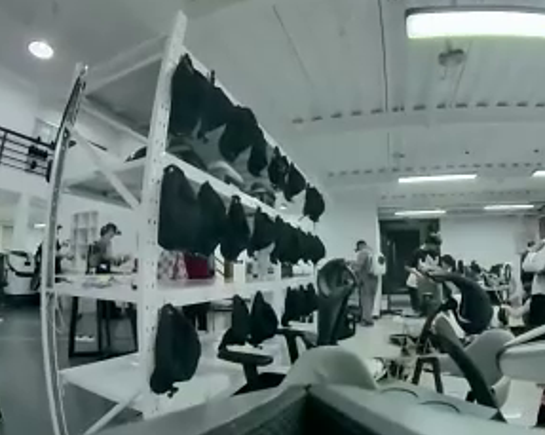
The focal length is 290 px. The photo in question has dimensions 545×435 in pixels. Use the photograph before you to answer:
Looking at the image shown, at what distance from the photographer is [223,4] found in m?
1.666

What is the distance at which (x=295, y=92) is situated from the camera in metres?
2.937

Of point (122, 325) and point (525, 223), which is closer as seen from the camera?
point (122, 325)

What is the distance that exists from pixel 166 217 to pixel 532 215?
613.9cm

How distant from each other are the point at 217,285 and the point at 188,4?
190.3 cm

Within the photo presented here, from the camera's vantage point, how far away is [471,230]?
14.757 feet

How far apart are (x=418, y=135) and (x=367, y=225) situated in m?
1.816

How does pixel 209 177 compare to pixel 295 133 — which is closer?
pixel 209 177

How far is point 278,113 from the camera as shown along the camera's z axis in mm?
3376

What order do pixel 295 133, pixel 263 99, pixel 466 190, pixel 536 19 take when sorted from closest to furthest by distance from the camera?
pixel 536 19 < pixel 263 99 < pixel 295 133 < pixel 466 190

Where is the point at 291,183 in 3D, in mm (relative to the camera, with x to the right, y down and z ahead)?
(123, -229, 1896)

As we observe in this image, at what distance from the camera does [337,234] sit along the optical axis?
16.161 ft

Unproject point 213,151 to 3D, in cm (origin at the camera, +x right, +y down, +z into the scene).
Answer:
(-25.4, -28.6, 122.7)

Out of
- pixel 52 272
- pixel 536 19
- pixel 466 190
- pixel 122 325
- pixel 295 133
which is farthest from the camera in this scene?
pixel 466 190

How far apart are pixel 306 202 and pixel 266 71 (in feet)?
4.399

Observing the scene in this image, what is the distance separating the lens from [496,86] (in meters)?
2.347

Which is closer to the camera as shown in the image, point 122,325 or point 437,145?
point 122,325

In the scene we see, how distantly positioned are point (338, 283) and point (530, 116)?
11.249ft

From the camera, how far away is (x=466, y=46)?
193.9 cm

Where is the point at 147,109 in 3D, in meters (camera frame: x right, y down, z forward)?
(-0.593, -0.514, 1.294)

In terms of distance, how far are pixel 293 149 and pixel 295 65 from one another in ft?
5.362

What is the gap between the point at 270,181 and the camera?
168.9cm

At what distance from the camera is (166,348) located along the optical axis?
718mm
